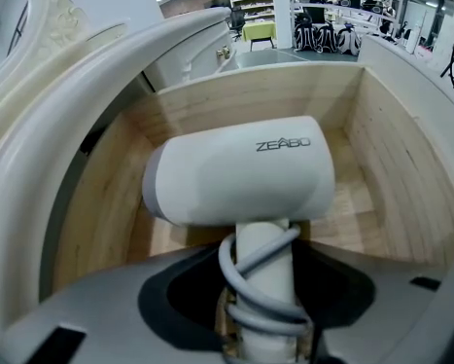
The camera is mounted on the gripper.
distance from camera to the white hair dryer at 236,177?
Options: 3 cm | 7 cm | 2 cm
7 cm
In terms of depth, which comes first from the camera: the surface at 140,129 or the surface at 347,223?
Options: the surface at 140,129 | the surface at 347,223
the surface at 347,223
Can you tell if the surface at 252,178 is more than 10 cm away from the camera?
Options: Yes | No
No
